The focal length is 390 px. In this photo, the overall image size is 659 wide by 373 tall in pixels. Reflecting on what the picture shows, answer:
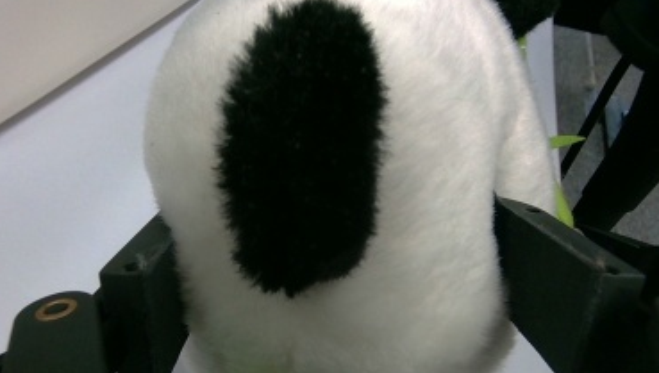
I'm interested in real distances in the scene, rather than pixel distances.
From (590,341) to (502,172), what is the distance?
50mm

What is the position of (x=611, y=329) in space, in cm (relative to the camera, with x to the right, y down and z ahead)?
(4.9, 2.5, 6.9)

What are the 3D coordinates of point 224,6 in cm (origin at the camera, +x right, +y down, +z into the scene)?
(-2.0, -3.4, 7.2)

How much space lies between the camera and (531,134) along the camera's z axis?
0.12 m

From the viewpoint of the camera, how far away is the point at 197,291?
0.267 feet

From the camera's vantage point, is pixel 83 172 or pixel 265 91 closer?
pixel 265 91

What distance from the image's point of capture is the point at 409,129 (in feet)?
0.27

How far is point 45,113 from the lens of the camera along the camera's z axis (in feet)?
0.80

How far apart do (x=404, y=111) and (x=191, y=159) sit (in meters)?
0.04

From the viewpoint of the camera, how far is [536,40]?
34.6cm

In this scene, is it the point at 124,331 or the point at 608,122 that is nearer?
the point at 124,331

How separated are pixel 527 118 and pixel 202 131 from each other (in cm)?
9.4

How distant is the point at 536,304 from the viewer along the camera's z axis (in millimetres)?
81

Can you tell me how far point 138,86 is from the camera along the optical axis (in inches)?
10.43

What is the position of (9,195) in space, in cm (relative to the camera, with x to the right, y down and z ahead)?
(-17.9, 0.5, 20.7)

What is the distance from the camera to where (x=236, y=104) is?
0.211ft

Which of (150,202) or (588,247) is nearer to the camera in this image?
(588,247)

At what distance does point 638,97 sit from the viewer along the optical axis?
1.304 ft

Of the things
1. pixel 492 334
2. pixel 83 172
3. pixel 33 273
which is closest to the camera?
pixel 492 334

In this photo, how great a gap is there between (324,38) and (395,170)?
0.03 metres

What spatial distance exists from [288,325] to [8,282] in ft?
0.60

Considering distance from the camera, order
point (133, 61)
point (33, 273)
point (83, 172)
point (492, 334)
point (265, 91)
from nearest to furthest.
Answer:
point (265, 91), point (492, 334), point (33, 273), point (83, 172), point (133, 61)

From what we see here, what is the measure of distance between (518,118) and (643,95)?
0.38m
